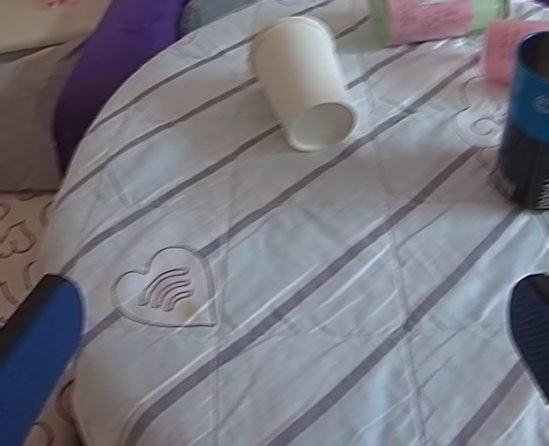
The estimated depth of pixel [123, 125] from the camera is 43.7 cm.
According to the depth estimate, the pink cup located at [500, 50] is 38.9 cm from the camera.
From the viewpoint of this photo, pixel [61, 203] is 39.0 cm away.
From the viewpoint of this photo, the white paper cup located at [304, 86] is 36.5 cm away.
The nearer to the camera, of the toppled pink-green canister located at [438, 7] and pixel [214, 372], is pixel [214, 372].
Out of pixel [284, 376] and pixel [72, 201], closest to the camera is pixel [284, 376].
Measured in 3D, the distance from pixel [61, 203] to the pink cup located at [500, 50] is 38.6 cm.
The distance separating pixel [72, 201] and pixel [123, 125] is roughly 9.0 cm.
